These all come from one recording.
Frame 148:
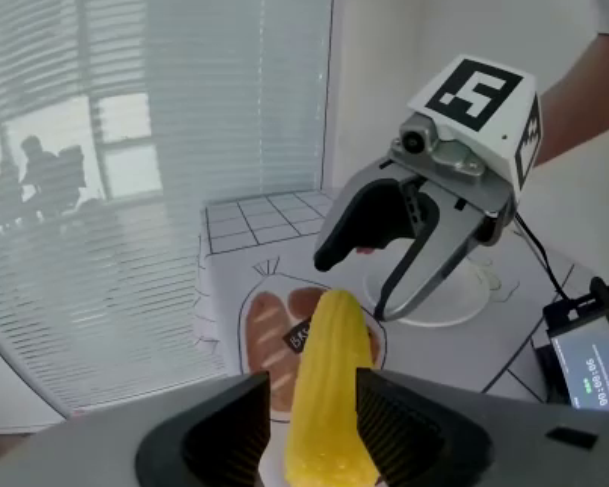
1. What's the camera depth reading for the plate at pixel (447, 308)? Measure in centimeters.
The depth is 20.9 cm.
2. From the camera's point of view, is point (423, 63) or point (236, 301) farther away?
Point (423, 63), it's more distant.
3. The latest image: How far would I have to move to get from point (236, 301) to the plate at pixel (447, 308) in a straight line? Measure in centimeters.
roughly 22.3 cm
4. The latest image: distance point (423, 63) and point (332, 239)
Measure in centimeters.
Estimated: 68.9 cm.
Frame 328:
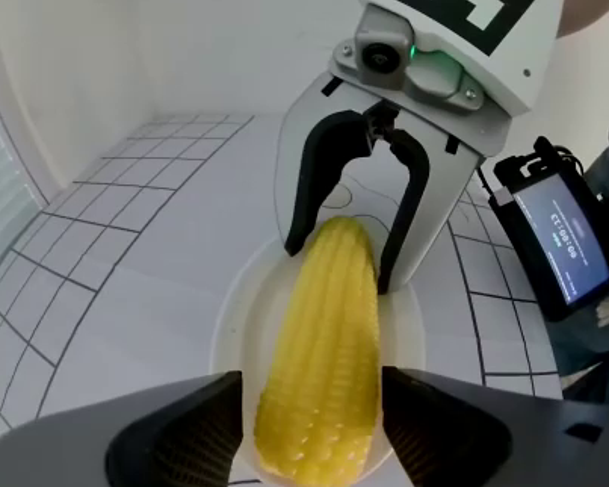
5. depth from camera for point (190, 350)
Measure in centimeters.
Estimated at 12.4 cm.
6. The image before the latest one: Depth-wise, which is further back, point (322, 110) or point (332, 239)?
That would be point (322, 110).
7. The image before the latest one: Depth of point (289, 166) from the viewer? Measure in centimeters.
Roughly 54.0 cm from the viewpoint.
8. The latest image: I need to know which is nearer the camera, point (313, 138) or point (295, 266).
It looks like point (313, 138) is nearer.
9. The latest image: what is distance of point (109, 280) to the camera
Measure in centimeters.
Estimated at 15.3 cm.
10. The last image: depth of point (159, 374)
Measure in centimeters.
Looks like 11.2 cm.
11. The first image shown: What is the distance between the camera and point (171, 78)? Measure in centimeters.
Maybe 35.3 cm.
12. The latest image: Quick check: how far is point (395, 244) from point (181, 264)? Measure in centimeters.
~15.5 cm
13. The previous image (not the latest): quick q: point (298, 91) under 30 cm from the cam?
No
